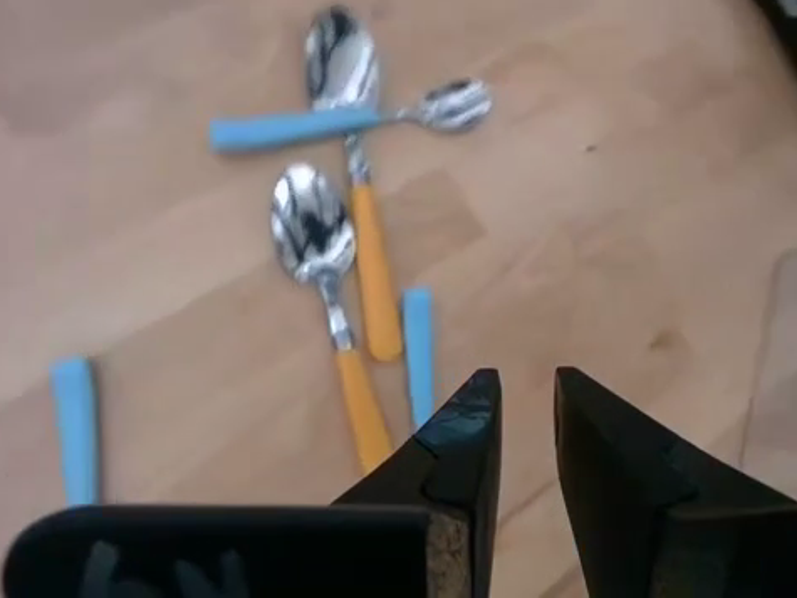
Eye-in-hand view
Q: Which is closer to the hand's fingertips, the blue handle located at [418, 296] or the light-blue handle located at [260, 133]?
A: blue handle
Q: Current distance from fingertips to the orange handle located at [373, 262]? (Unit: centimeters)
A: 19.9
Q: In gripper-forward terms, how far away is the silver spoon located at [314, 237] from the tips? (Unit: centimeters)
A: 17.6
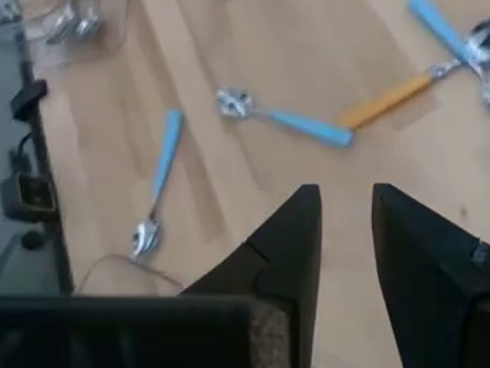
Q: Current distance from fingertips to the light-blue plastic handle located at [328, 133]? (Unit: centimeters)
A: 33.7
